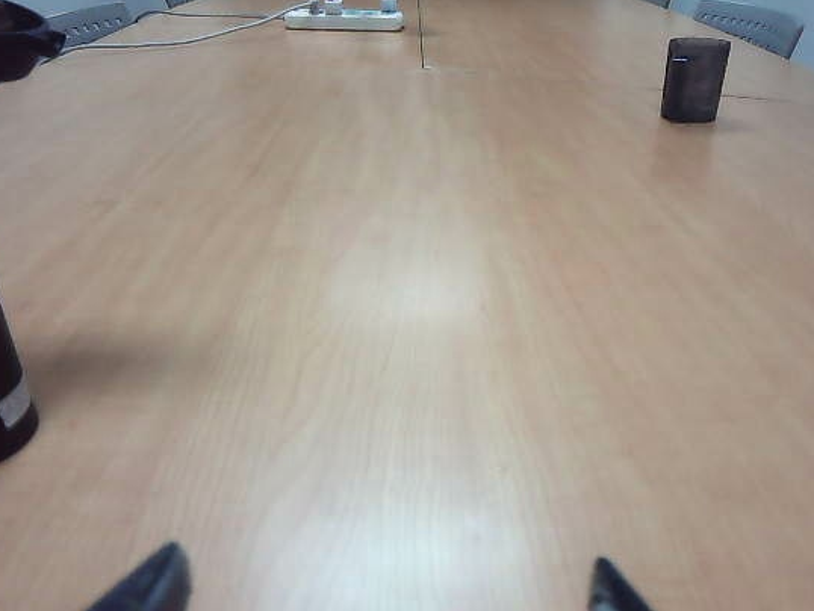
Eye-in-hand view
(1) How long is the black thermos cup located at (698,59) in actual size? Roughly is fine.
Solution: 0.1 m.
(2) Let me know whether the black thermos cup located at (698,59) exceeds 0.1 m in width.
Solution: No.
(3) Which is the far one, the white power strip located at (354,18) or the black thermos cup located at (698,59)?
Solution: The white power strip.
